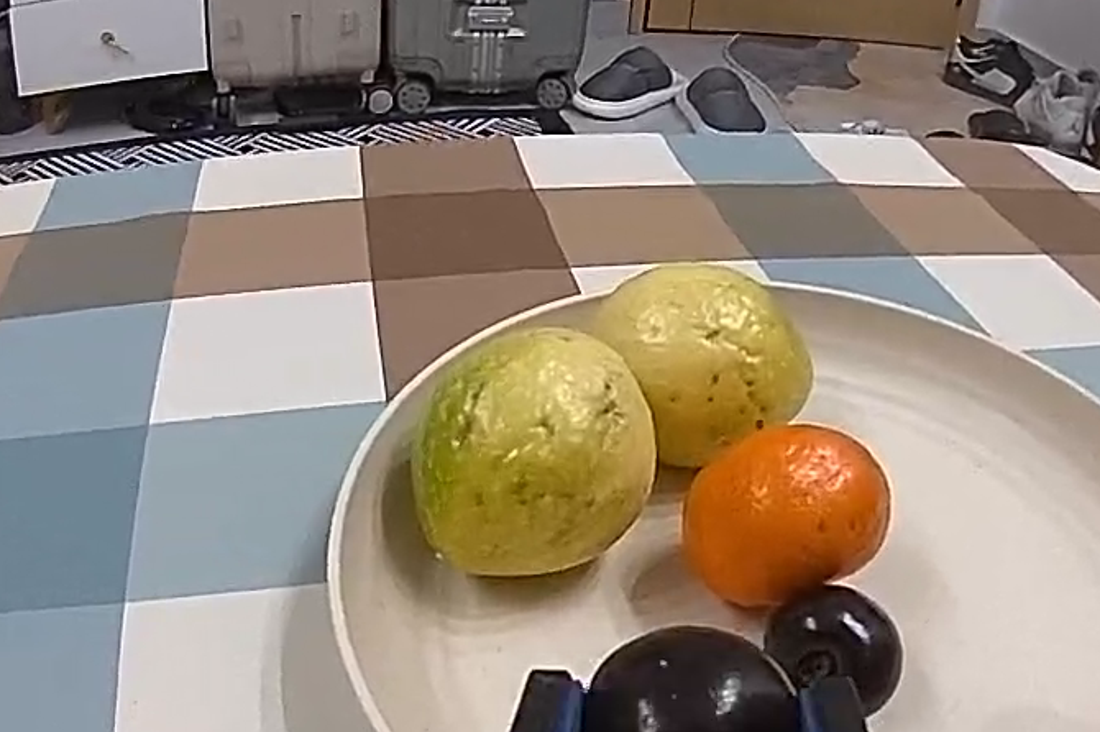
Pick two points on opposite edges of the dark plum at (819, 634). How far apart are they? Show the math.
Actual size ≈ 2.6 cm
Opposite edges: (771, 614), (902, 670)
Size in the image = sqrt((902 - 771)^2 + (670 - 614)^2) = 142 px
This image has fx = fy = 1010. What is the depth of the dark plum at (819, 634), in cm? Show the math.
Distance = focal length * actual size / size in the image = 1010 * 2.6 / 142 = 18.5 cm
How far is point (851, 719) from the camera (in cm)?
11.0
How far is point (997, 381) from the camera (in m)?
0.267
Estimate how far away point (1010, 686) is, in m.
0.203
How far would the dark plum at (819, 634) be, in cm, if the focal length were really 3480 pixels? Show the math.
Distance = focal length * actual size / size in the image = 3480 * 2.6 / 142 = 63.7 cm
